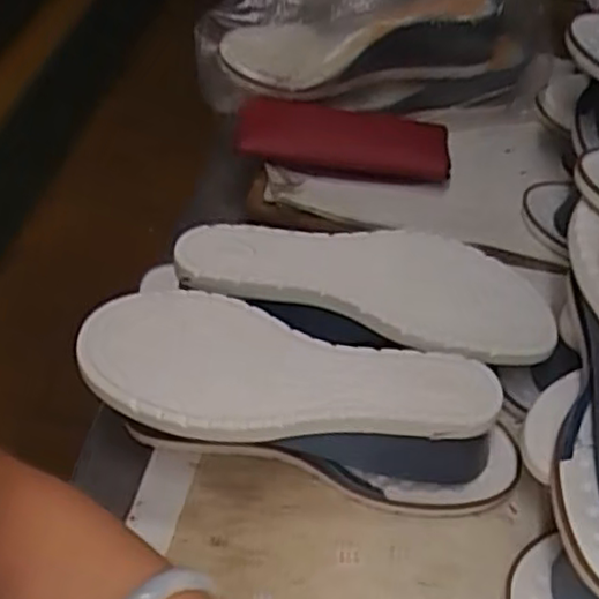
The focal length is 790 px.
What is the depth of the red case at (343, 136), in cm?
63.7
